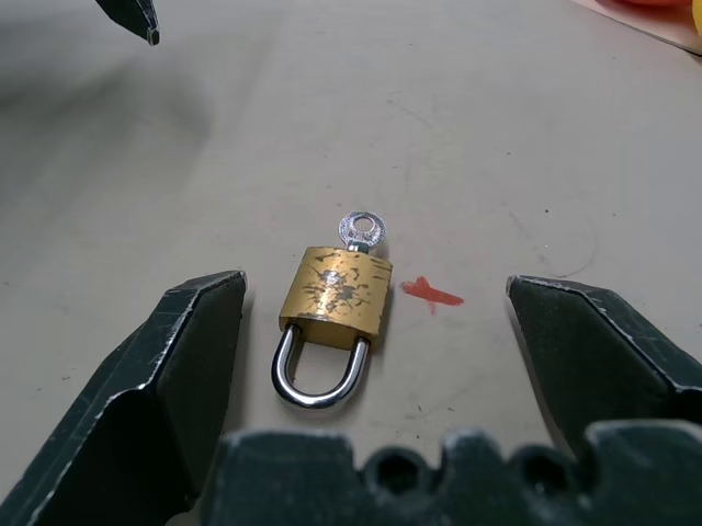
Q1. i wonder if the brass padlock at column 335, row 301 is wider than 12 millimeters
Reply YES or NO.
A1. YES.

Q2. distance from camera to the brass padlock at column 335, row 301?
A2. 0.099 meters, roughly.

